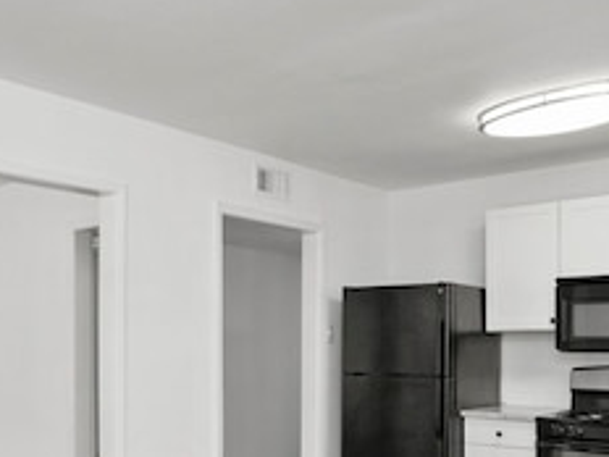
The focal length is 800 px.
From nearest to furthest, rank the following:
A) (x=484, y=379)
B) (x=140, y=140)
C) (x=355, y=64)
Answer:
1. (x=355, y=64)
2. (x=140, y=140)
3. (x=484, y=379)

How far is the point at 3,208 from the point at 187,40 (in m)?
3.16

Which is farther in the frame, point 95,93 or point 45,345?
point 45,345

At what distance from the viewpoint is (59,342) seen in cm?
517

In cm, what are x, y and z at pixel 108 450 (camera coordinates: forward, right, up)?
(387, -99, -112)

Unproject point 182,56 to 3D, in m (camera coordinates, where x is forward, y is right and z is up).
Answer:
(3.37, -0.51, 0.68)

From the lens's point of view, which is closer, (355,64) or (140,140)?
(355,64)

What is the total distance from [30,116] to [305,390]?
2.68 metres

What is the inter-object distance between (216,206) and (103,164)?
2.69 feet

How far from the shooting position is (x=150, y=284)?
4.15m

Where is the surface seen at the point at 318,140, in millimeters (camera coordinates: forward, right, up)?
(4683, 64, 476)

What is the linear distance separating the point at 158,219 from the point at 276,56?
1249mm

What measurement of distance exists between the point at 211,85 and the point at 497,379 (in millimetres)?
2905

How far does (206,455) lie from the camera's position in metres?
4.36

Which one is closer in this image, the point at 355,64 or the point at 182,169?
the point at 355,64

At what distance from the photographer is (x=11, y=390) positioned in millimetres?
5496

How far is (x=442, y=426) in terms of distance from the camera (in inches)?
191

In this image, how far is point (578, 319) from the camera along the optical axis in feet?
15.7

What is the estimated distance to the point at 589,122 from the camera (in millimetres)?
4000

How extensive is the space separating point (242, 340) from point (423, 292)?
88.7 inches

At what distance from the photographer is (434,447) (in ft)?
15.9

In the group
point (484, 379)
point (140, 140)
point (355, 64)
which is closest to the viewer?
point (355, 64)

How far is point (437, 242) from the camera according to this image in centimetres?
586
